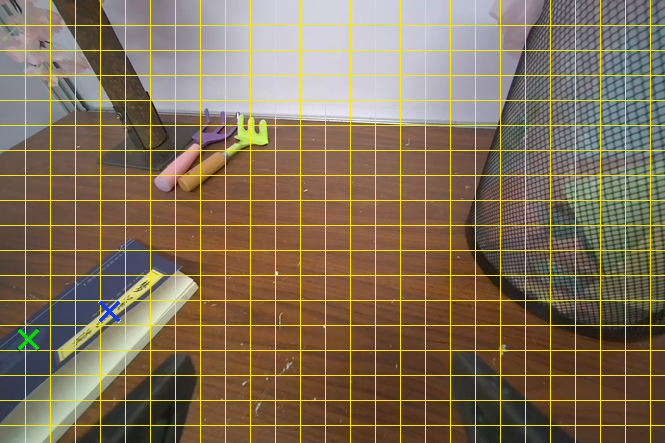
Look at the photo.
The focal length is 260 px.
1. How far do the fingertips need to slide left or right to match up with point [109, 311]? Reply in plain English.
About 218 mm to the left.
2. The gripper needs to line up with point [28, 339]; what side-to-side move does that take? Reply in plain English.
That's 295 mm to the left.
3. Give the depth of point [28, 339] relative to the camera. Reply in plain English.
Looks like 275 mm.
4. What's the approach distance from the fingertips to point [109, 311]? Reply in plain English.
Around 146 mm to go.
